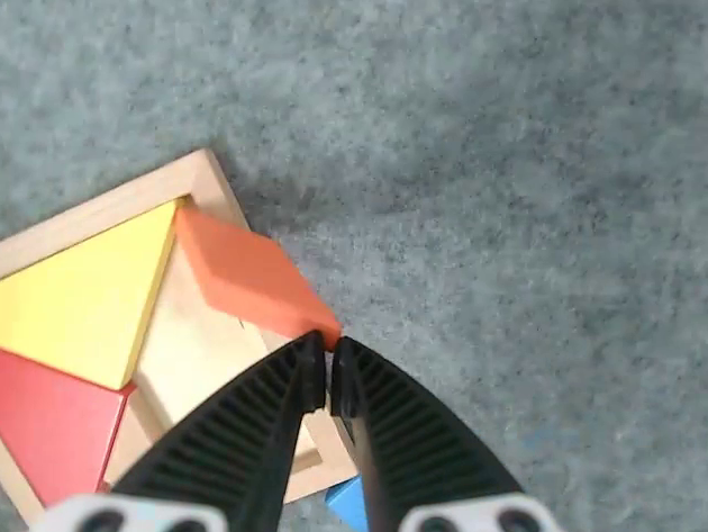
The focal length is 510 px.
The surface at (321, 212) appears at a camera distance of 16.5 centimetres.
Going straight from the surface at (632, 160) to the surface at (196, 386) covers 16.1 centimetres.
The image puts the surface at (633, 97) at a depth of 15.4 centimetres.
